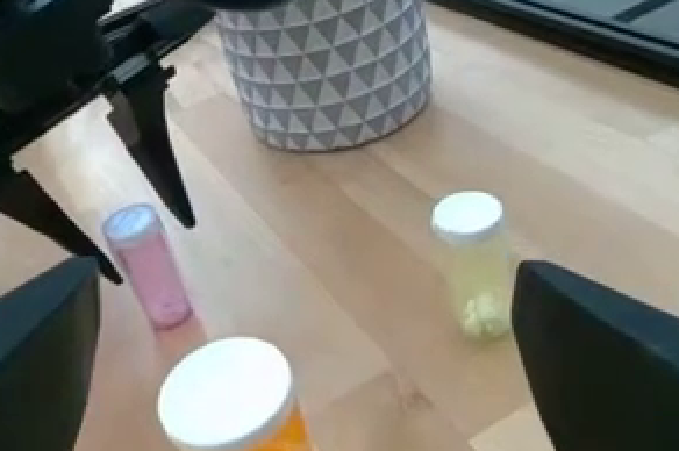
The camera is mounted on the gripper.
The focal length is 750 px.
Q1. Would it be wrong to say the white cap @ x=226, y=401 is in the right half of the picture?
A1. Yes

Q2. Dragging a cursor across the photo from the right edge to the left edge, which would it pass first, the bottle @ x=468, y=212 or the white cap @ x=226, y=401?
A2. The bottle

